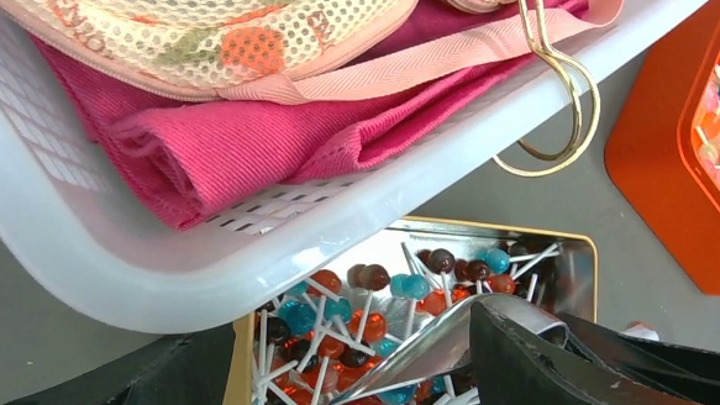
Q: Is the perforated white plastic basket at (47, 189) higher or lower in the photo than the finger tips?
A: Higher
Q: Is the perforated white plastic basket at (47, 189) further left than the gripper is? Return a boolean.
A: True
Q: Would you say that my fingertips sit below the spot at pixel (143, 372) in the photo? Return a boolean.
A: False
